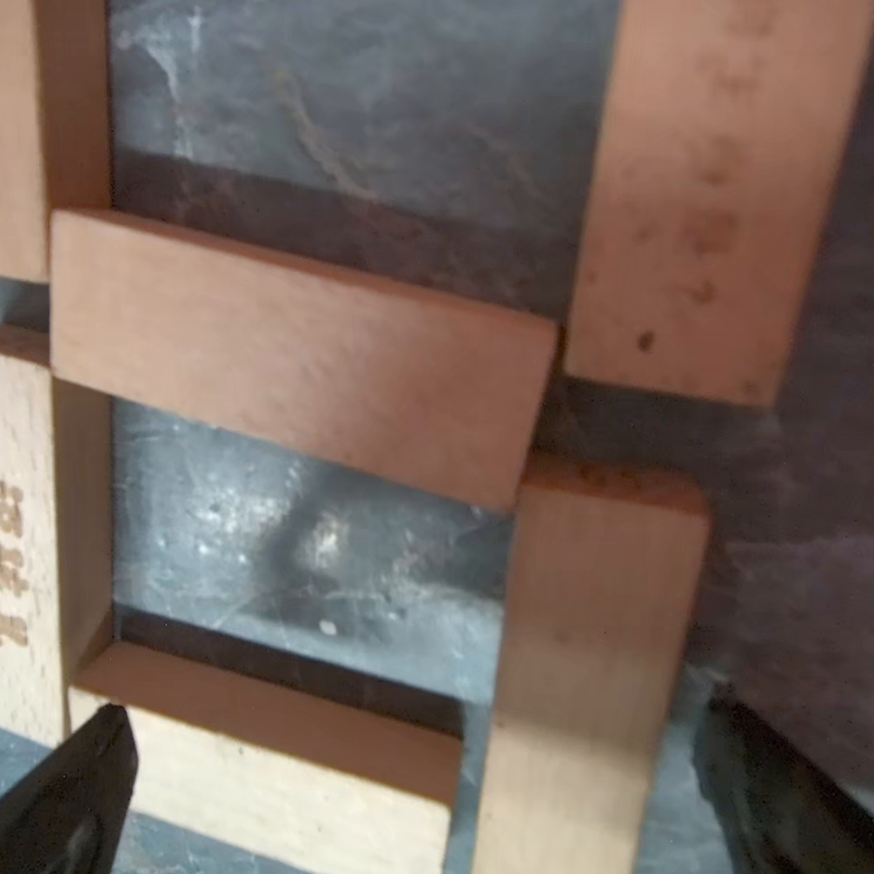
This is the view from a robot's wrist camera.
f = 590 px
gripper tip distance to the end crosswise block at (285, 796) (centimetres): 3.1
